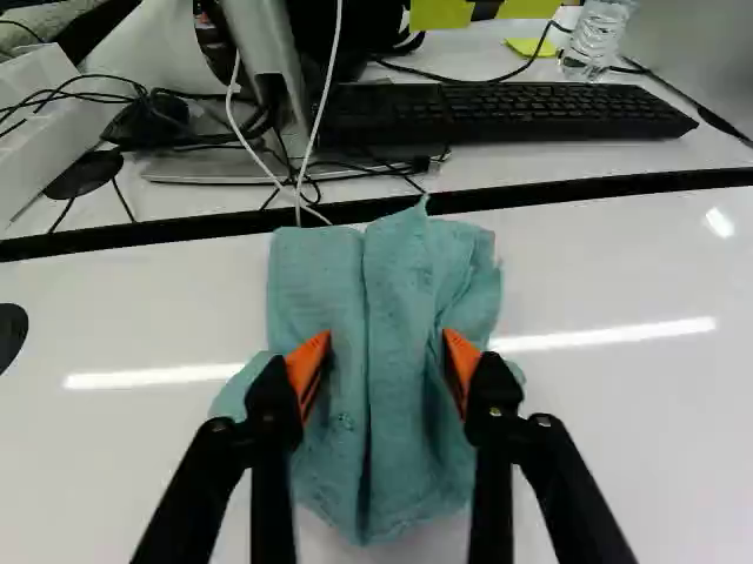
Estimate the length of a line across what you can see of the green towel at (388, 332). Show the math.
True size ≈ 16.7 cm
Endpoints: (370, 225), (421, 521)
Size in the image = √((421 − 370)² + (521 − 225)²) = 300 px
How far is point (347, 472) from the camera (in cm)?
13.2
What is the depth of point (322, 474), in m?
0.135
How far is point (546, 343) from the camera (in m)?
0.203
